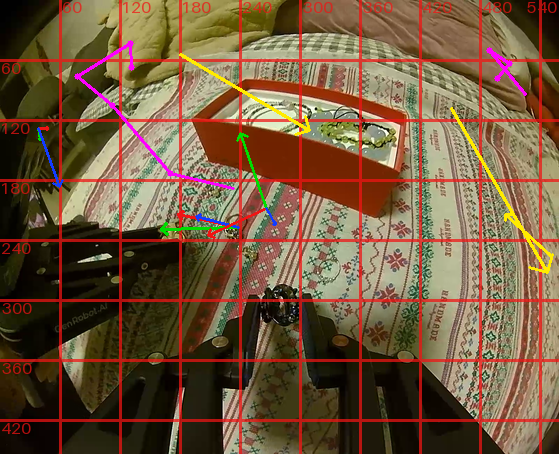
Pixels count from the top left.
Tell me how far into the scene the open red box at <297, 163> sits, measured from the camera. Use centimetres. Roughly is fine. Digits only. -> 16
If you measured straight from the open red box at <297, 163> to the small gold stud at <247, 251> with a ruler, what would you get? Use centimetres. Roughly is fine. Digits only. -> 8
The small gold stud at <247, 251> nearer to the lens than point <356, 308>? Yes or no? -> No.
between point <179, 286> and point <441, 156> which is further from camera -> point <441, 156>
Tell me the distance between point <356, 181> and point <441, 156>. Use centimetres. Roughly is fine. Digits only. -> 15
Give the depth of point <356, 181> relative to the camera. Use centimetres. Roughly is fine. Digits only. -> 15
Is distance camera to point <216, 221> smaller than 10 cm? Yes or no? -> No.
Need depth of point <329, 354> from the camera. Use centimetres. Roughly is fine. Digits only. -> 7
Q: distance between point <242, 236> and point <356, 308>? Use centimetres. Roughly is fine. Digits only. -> 10
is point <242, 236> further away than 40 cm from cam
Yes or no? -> No.
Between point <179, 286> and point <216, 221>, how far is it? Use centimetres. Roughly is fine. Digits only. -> 6
